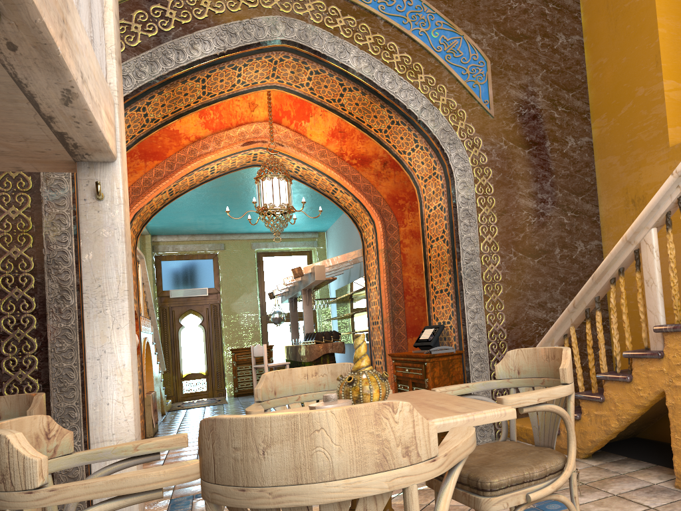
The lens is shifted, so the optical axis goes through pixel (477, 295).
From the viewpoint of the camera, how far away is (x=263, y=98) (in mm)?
8414

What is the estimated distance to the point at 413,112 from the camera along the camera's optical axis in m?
6.36

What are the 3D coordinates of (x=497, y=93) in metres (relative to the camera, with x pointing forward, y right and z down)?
(6.84, 0.20, -2.45)

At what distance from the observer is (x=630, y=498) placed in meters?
3.98

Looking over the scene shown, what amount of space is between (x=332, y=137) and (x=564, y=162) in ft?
13.2

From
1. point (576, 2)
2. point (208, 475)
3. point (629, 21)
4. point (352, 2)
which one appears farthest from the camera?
point (576, 2)

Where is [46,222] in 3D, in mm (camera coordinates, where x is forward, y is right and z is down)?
(4782, -3643, -621)

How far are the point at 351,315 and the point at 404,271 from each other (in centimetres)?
370

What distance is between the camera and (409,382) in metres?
6.89

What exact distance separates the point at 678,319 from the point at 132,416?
11.7 ft

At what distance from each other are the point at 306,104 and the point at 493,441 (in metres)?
5.90

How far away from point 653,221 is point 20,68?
12.2 feet

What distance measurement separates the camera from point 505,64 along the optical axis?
6.92 m

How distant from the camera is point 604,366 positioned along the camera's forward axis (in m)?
4.91

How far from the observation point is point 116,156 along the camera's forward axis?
3.25 metres

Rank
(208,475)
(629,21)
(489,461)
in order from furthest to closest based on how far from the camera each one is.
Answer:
(629,21) → (489,461) → (208,475)

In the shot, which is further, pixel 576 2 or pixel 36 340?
pixel 576 2

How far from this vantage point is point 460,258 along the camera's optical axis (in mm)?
6463

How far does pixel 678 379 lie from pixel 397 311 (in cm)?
605

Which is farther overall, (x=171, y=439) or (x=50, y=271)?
(x=50, y=271)

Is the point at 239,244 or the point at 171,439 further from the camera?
the point at 239,244

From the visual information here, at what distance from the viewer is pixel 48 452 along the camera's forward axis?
2.00m

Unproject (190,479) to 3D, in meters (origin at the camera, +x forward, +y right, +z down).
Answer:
(1.66, -0.83, 0.54)
